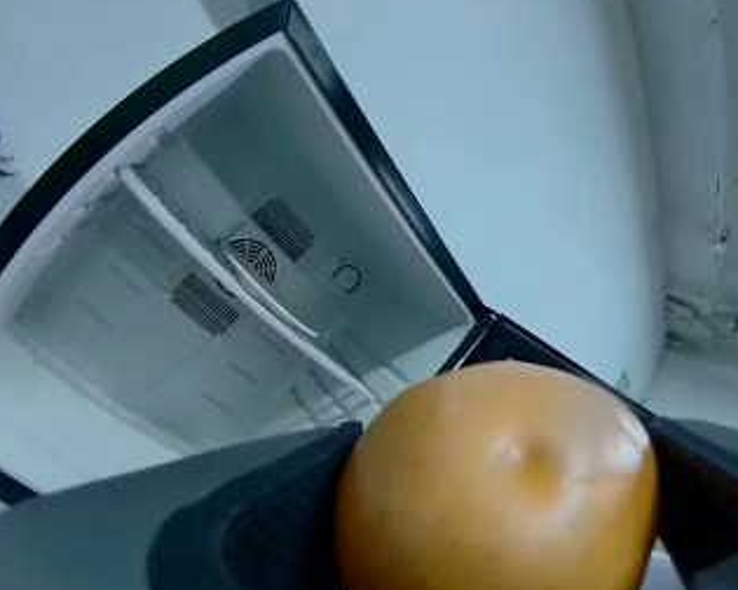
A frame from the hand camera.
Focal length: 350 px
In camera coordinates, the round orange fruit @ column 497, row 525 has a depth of 0.071 m.
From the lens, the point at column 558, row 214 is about 1.334 m away.
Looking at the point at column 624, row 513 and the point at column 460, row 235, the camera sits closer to the point at column 624, row 513.
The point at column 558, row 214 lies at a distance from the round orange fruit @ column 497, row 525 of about 1.532 m.
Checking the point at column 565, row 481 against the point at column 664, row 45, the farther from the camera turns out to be the point at column 664, row 45.
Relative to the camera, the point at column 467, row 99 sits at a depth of 0.976 m.
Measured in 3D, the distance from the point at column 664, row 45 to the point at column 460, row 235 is 1.567 m.
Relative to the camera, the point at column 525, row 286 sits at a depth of 1.372 m.
